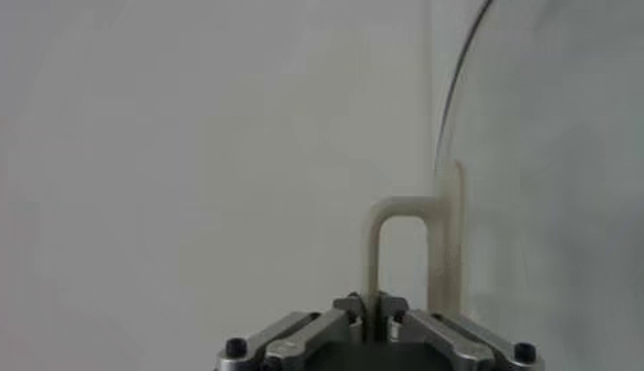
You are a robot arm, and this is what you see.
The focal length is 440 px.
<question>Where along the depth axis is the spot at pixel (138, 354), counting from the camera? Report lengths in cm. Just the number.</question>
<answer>57.7</answer>
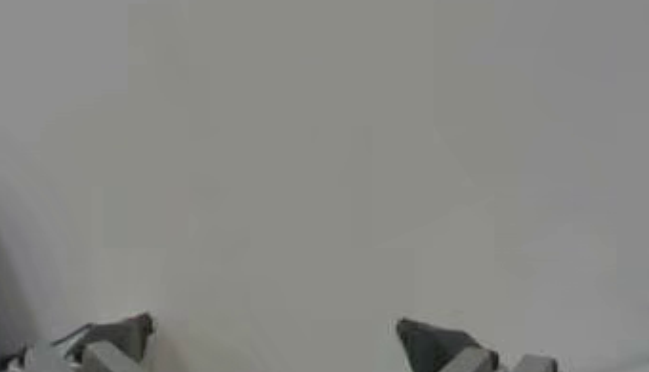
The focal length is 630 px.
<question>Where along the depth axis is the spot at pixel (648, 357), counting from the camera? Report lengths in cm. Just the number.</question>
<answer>68.2</answer>
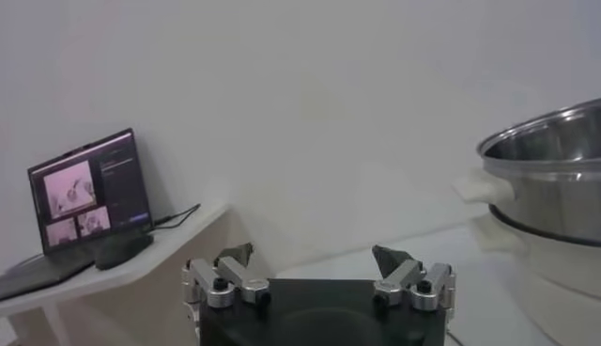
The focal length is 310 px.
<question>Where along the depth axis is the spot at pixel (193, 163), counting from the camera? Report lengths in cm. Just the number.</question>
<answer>76.8</answer>
